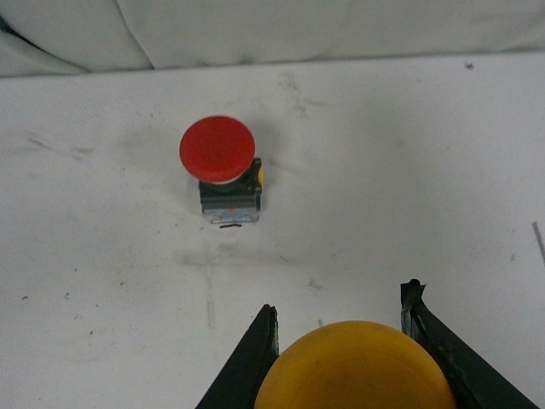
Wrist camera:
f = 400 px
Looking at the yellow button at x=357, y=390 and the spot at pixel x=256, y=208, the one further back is the spot at pixel x=256, y=208.
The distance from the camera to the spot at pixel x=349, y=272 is 254 mm.
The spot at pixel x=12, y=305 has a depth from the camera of 253 mm.
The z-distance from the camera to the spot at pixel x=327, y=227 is 266 mm.
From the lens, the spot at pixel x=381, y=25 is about 274 mm away.
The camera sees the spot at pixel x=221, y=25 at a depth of 265 mm.
